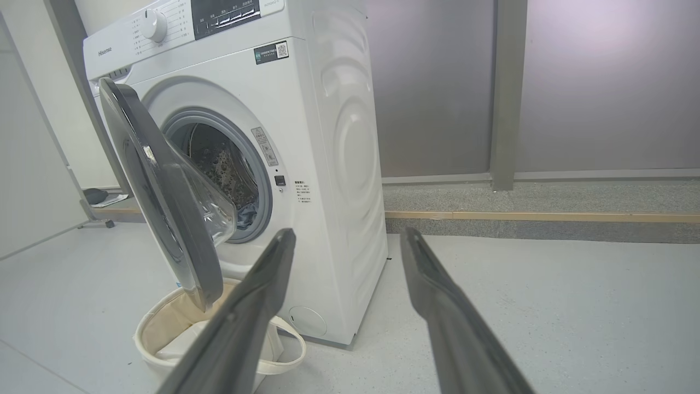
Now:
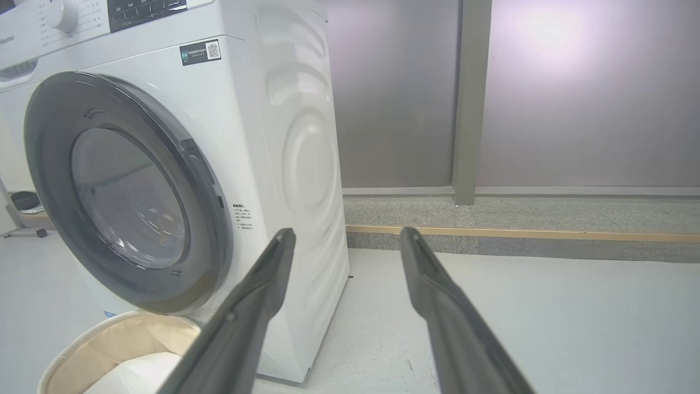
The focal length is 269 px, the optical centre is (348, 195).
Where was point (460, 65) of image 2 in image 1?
[496, 51]
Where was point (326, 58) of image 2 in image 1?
[367, 51]
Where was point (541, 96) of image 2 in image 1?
[582, 77]
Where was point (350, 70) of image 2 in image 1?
[385, 63]
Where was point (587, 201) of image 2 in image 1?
[634, 185]
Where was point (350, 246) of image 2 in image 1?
[387, 231]
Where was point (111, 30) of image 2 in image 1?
[196, 38]
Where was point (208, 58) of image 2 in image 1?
[277, 57]
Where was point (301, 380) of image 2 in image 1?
[348, 343]
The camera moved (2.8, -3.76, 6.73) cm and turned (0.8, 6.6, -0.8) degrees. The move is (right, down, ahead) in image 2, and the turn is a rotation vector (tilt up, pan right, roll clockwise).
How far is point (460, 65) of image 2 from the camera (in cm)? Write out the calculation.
In image 1: (496, 51)
Lens distortion: small
With the camera's turn undone = (496, 51) rotated by (-0.8, -6.6, 0.8) degrees = (459, 65)
Disparity in x = 459 - 460 = -1 px, too small to triangulate
Depth ≈ 109.8 cm
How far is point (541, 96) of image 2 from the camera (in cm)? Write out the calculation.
In image 1: (582, 77)
Lens distortion: too large to triangulate
Depth ≈ 110.6 cm
